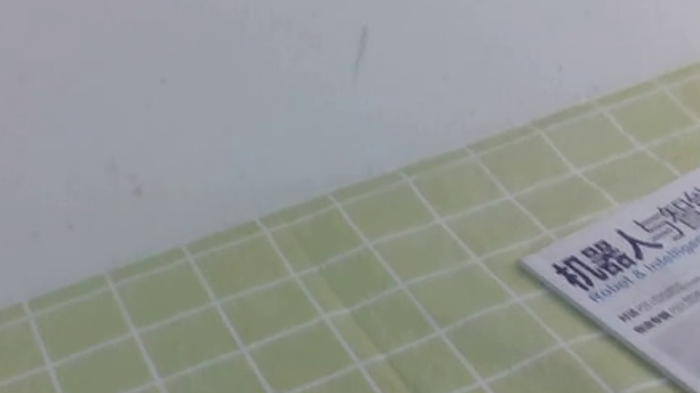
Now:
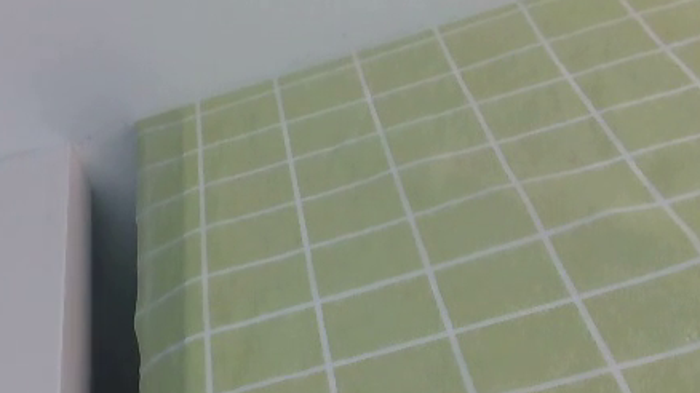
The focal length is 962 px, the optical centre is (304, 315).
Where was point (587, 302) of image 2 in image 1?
out of view
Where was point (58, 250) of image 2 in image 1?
out of view
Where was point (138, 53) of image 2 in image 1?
out of view
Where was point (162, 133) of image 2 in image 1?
out of view
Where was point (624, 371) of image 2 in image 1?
out of view
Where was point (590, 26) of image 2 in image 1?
[177, 314]
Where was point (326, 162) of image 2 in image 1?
out of view
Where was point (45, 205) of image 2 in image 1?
out of view
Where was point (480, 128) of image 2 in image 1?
out of view
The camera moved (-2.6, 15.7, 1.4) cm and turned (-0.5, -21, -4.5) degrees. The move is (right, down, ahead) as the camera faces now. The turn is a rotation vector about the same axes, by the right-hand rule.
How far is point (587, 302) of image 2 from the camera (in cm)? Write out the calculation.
Same point in image 1: out of view, so can't triangulate
Estimated depth ≈ 37.3 cm
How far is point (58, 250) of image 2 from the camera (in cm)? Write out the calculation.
Same point in image 1: out of view, so can't triangulate
Estimated depth ≈ 51.0 cm
